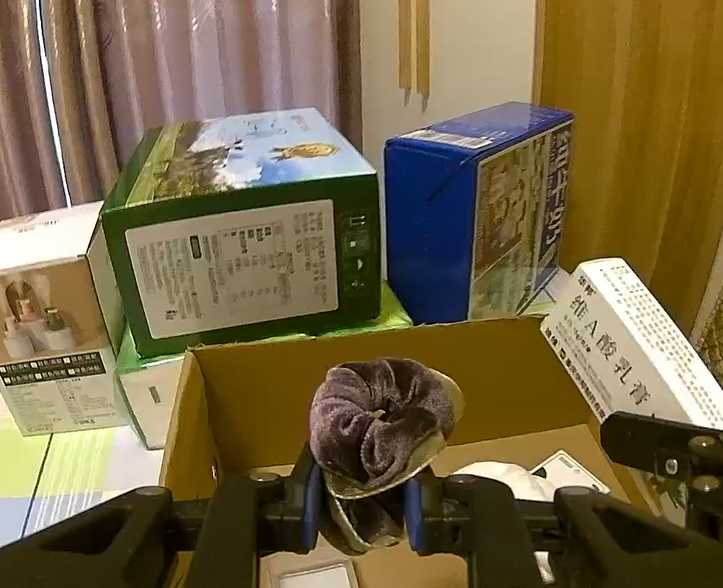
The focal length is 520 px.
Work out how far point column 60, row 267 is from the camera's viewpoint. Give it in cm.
36.6 centimetres
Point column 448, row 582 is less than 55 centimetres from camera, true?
yes
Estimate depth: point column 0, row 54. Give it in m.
0.995 metres
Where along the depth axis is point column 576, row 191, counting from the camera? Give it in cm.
70.0 centimetres
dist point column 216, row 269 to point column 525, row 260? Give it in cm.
34.9 centimetres
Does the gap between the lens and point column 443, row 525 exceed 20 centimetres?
no
